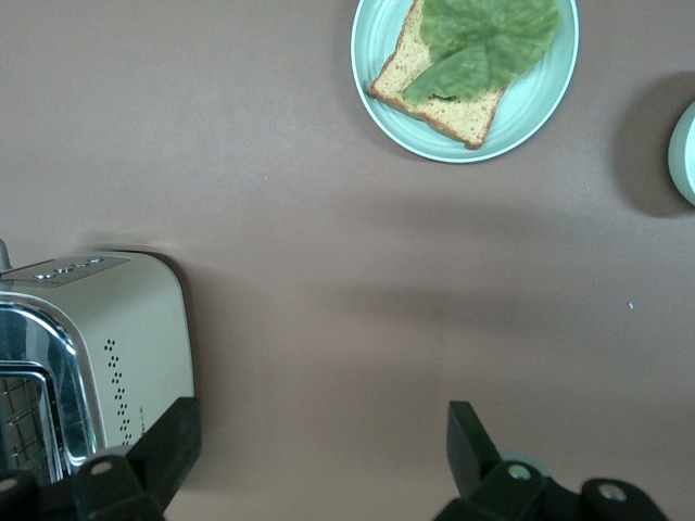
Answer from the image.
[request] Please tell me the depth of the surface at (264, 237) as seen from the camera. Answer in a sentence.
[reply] In this image, the depth of the surface at (264, 237) is roughly 43.4 centimetres.
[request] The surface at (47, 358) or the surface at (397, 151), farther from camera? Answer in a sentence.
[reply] Ranking the surface at (47, 358) and the surface at (397, 151) by depth, the farther comes out as the surface at (397, 151).
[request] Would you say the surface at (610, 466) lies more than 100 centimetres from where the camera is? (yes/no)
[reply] no
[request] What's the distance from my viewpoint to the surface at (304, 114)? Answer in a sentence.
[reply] The camera sees the surface at (304, 114) at a depth of 40.7 centimetres.
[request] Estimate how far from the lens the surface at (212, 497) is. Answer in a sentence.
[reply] Judging by eye, the surface at (212, 497) is 50.2 centimetres from the camera.
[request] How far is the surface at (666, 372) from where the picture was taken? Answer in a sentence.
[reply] The depth of the surface at (666, 372) is 44.5 centimetres.
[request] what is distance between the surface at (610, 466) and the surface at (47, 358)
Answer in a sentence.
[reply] The segment joining the surface at (610, 466) and the surface at (47, 358) has a length of 55.5 centimetres.
